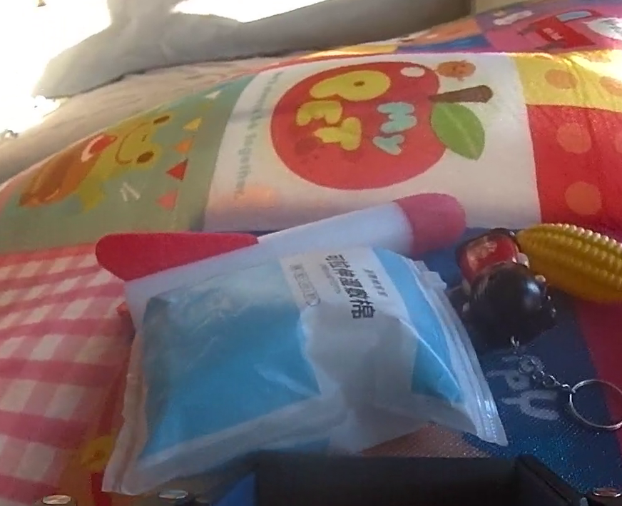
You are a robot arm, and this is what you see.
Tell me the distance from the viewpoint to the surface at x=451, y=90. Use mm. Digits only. 333
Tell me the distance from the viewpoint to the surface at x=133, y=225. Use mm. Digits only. 329
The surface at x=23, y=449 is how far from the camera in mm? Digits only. 178
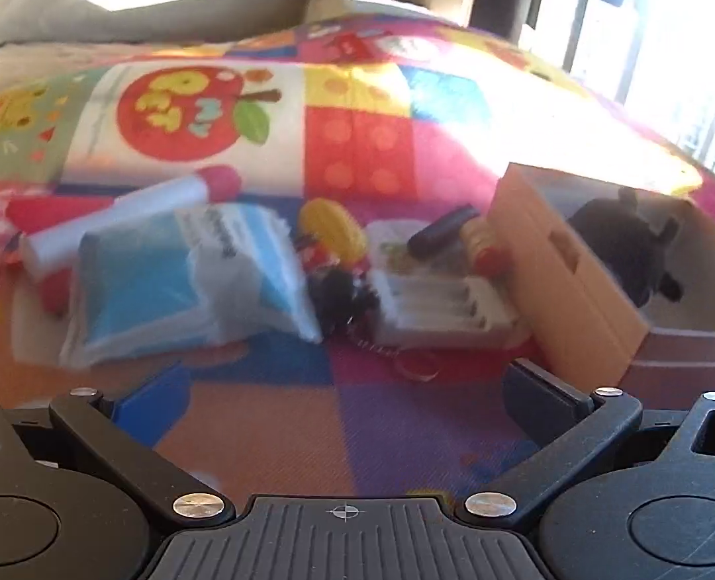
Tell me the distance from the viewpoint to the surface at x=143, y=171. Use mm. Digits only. 352
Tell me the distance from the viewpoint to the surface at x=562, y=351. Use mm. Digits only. 250
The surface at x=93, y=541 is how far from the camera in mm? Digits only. 51
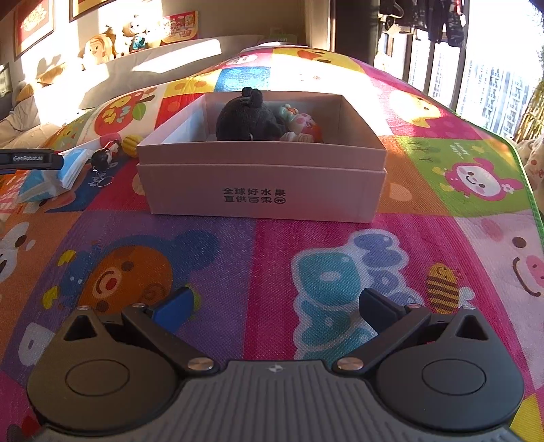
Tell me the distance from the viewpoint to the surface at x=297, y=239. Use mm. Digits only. 193
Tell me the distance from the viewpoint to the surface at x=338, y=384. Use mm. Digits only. 48
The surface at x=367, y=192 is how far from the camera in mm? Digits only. 185
